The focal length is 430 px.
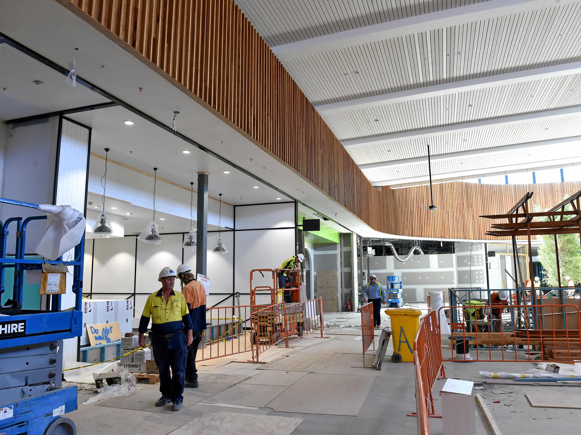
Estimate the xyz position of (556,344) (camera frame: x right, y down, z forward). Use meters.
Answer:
(5.04, 2.42, 8.07)

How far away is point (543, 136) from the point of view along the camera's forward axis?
54.7 feet

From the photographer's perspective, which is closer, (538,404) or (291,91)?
(538,404)

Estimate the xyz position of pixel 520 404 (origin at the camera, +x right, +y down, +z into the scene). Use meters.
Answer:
(2.85, 2.33, 5.29)

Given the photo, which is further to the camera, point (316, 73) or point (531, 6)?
point (316, 73)

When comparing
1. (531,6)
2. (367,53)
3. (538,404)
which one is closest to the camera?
(538,404)

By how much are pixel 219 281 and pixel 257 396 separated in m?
10.2

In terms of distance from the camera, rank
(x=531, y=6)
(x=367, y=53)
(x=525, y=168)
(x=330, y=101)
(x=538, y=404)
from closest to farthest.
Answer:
1. (x=538, y=404)
2. (x=531, y=6)
3. (x=367, y=53)
4. (x=330, y=101)
5. (x=525, y=168)

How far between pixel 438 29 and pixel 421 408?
897 cm

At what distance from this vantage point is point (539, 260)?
26400mm

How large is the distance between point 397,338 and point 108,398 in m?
5.19

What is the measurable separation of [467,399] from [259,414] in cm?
257

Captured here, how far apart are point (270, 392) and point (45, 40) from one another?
17.6 ft

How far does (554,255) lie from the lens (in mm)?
24761

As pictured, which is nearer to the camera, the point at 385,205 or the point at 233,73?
the point at 233,73

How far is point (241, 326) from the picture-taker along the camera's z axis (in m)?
13.3

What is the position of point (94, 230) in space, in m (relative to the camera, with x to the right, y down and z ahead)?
(-4.32, 0.29, 9.69)

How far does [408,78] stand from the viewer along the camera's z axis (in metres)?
11.6

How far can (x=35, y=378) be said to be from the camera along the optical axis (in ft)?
12.5

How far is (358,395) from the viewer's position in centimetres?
596

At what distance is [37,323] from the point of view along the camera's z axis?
377 centimetres

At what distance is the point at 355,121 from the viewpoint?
14.5m

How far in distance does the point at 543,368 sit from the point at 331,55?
787cm
